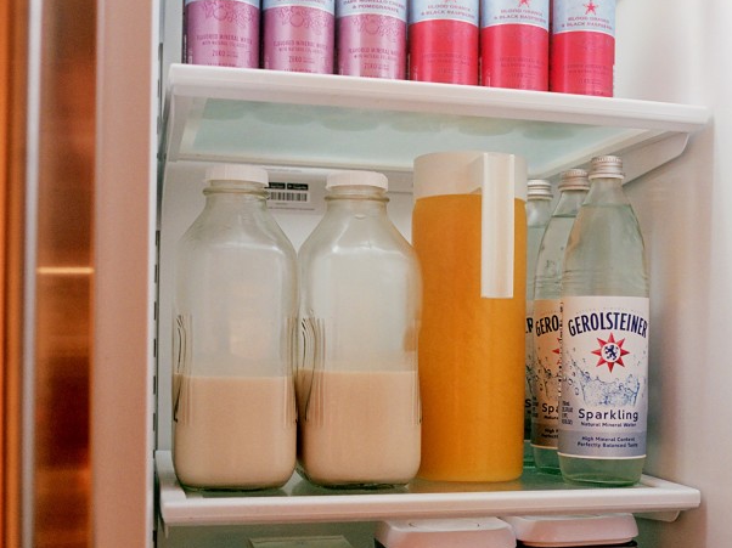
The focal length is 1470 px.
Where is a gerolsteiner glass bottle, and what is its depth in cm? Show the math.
Position in the image: (604, 338)
Edge pixels: (602, 484), (607, 156)
Span in the image = √((607 - 602)² + (484 - 156)²) = 328 px
Physical span ≈ 28.2 cm
Depth = focal length · physical span / span in the image = 1470 · 28.2 / 328 = 126.4 cm
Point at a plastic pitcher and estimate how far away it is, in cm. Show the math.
Position in the image: (471, 312)
Edge pixels: (471, 152), (473, 480)
Span in the image = √((473 - 471)² + (480 - 152)²) = 328 px
Physical span ≈ 28.3 cm
Depth = focal length · physical span / span in the image = 1470 · 28.3 / 328 = 126.8 cm
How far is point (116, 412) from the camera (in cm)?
106.0
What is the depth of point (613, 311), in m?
1.253
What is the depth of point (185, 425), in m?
1.193
